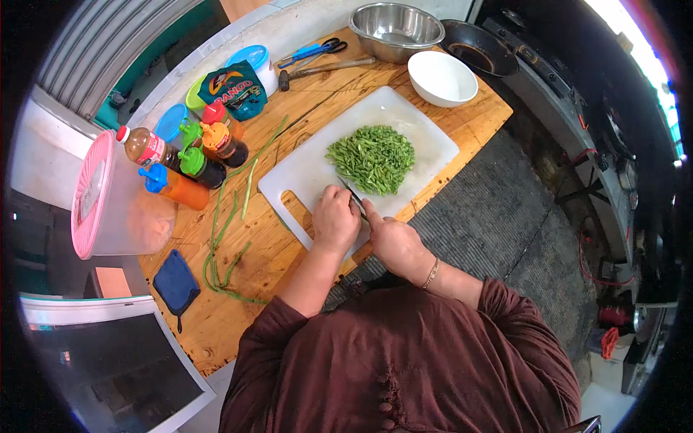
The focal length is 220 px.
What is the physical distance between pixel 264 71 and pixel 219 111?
0.150 metres

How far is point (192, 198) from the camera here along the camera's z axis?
1.363ft

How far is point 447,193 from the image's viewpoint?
1279 mm

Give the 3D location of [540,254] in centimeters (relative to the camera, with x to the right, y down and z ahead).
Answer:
(140.9, 30.9, 117.4)

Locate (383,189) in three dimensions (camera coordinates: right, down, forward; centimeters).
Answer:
(6.6, -4.6, 43.5)

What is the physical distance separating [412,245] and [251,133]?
454 mm

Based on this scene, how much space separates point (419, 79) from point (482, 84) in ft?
0.935

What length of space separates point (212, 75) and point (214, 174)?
0.239 meters

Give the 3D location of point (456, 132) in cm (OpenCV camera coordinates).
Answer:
(25.8, -19.5, 47.2)

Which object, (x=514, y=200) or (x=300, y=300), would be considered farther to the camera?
(x=514, y=200)

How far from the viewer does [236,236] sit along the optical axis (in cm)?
44.6

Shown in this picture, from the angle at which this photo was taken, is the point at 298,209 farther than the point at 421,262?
Yes

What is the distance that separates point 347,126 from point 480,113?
367mm

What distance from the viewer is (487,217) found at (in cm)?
123.8

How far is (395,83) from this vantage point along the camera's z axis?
0.506 m

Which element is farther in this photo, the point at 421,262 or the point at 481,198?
the point at 481,198

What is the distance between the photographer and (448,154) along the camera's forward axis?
17.88 inches

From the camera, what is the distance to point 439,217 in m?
1.247

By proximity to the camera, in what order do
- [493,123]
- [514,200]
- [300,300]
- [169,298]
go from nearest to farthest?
[300,300]
[169,298]
[493,123]
[514,200]

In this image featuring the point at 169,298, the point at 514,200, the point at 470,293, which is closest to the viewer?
the point at 470,293

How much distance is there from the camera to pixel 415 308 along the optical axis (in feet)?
0.914

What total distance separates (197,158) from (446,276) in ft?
1.665

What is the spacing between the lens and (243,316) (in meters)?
0.412
